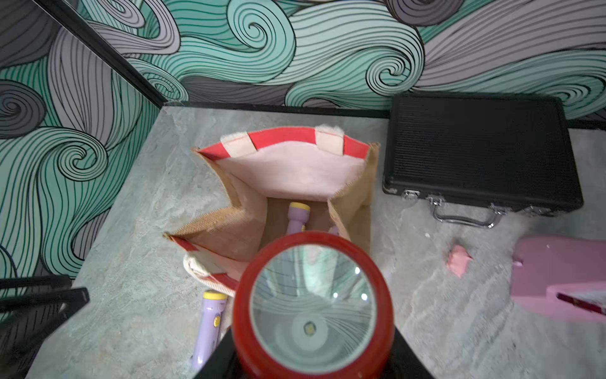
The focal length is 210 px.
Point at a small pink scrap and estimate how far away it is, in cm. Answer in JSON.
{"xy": [459, 261], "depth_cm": 36.9}
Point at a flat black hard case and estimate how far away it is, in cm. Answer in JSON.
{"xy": [475, 147], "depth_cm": 40.1}
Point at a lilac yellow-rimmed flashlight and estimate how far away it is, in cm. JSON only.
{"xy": [297, 215], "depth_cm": 44.5}
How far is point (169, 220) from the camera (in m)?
0.52
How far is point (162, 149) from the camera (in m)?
0.61
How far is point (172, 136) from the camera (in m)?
0.62
